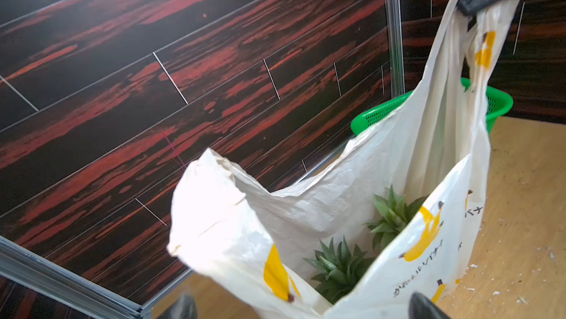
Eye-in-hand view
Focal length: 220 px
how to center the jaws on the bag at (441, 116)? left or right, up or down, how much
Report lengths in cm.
right 15 centimetres, then up 4 centimetres

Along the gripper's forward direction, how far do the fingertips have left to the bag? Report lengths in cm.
roughly 17 centimetres

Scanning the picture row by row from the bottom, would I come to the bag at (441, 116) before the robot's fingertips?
no

